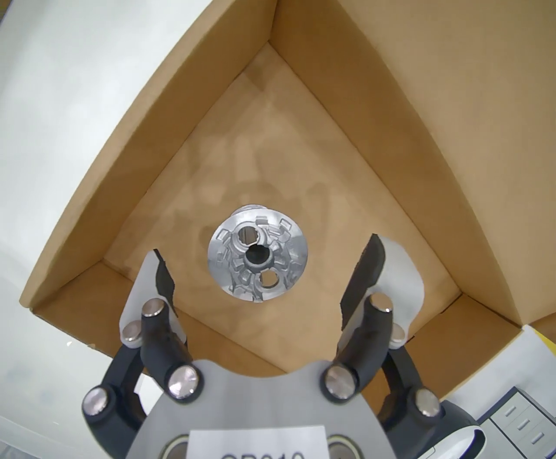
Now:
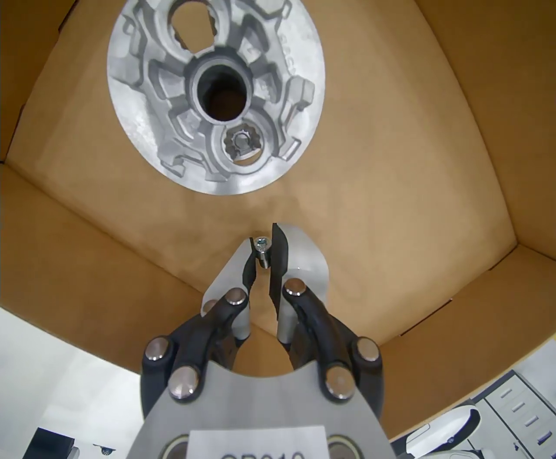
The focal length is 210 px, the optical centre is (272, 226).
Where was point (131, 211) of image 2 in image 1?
[185, 288]
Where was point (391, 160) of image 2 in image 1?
[355, 248]
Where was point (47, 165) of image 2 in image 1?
[131, 262]
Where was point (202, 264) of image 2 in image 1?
[229, 320]
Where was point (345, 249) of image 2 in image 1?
[329, 305]
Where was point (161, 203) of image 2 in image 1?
[205, 282]
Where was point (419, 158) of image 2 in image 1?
hidden
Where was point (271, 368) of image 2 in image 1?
hidden
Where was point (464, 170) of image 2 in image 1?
[408, 249]
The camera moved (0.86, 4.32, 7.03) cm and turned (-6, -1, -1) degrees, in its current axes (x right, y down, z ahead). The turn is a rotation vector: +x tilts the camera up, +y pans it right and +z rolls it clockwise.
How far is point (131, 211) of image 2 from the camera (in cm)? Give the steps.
In image 1: (185, 288)
Lens distortion: small
Without the rotation = (185, 288) rotated by (6, 1, 1) degrees = (190, 263)
Parallax in x = 190 - 131 = 59 px
Pixels from centre = 190 - 272 = -82 px
Depth = (focal length · move right - pixels from centre · move ahead) / parallax = (210 · 0.86 - (-82) · 7.03) / 59 = (180.6 - (-576.46)) / 59 = 757.06 / 59 = 12.8 cm
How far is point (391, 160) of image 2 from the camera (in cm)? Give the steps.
In image 1: (355, 248)
Lens distortion: small
Without the rotation = (355, 248) rotated by (6, 1, 1) degrees = (359, 227)
Parallax in y = 227 - 160 = 67 px
Pixels from centre = 227 - 226 = 1 px
Depth = (focal length · move down - pixels from centre · move ahead) / parallax = (210 · 4.32 - 1 · 7.03) / 67 = (907.2 - 7.03) / 67 = 900.17 / 67 = 13.4 cm
